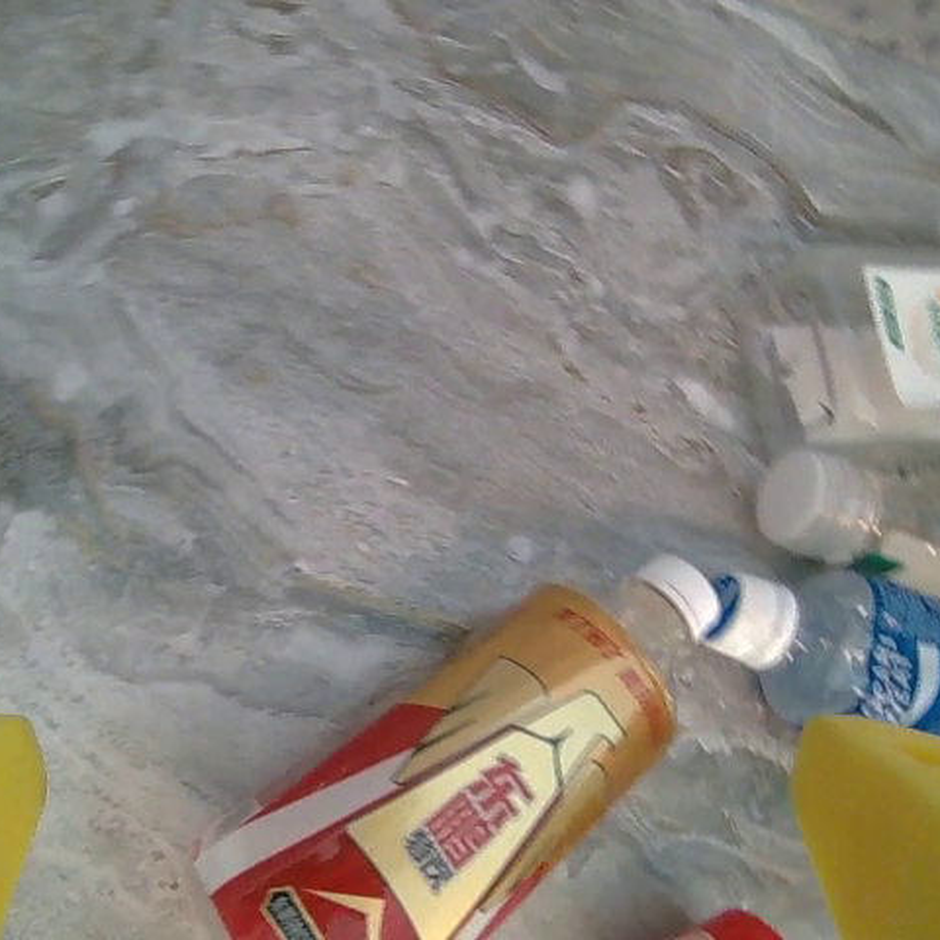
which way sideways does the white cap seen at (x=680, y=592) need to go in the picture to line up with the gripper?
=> left
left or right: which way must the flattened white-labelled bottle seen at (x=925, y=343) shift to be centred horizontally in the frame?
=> left
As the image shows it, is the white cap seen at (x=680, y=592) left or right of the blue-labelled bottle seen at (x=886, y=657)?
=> left
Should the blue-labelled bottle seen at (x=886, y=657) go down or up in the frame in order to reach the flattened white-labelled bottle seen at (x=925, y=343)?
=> up
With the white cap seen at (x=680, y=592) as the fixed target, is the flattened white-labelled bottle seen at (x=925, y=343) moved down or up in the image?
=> down
